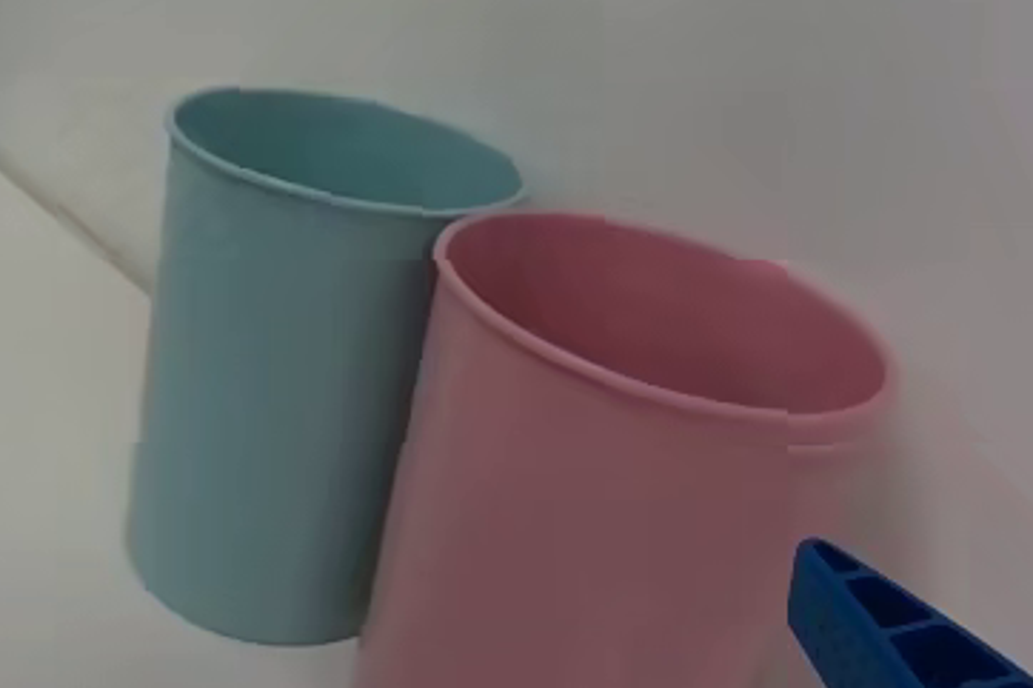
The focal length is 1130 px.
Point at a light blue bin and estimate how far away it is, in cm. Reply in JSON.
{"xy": [292, 275], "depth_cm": 44.4}
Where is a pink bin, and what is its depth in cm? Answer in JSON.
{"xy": [603, 498], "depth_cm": 34.5}
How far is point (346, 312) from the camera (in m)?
0.449
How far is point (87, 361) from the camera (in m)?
0.723
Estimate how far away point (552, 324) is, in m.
0.473
